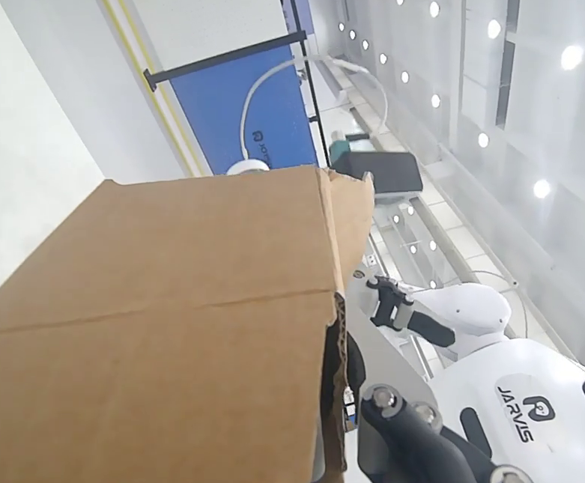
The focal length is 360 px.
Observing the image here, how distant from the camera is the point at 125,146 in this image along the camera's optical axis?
2242mm

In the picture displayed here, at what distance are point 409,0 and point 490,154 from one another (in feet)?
9.266

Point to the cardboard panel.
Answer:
(128, 353)

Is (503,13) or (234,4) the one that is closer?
(234,4)

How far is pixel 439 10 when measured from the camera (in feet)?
18.245

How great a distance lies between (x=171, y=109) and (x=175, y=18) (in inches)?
24.80

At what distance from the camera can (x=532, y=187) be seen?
4.820 meters

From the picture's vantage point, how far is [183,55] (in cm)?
286.2

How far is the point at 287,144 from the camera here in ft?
10.779

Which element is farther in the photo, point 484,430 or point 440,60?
point 440,60

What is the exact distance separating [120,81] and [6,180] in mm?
2285

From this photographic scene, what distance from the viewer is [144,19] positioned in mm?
2725

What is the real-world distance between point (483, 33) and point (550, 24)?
1014mm

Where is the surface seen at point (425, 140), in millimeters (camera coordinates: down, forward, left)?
(-1893, 6815, -2470)

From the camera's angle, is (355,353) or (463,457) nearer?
(463,457)

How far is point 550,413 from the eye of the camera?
337 millimetres

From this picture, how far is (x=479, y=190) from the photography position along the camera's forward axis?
5.798 m

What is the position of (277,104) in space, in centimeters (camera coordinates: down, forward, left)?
(-107.4, 308.5, 11.0)
